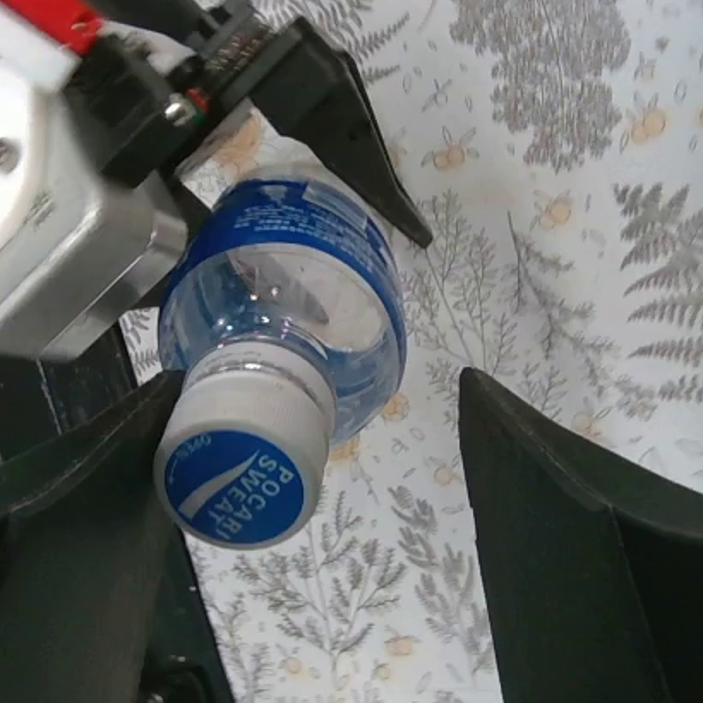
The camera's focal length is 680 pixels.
how wide the bottle cap located at column 244, row 453 is? No need to be exact. Reply in plain English.
From the image, the width of the bottle cap located at column 244, row 453 is estimated at 3 centimeters.
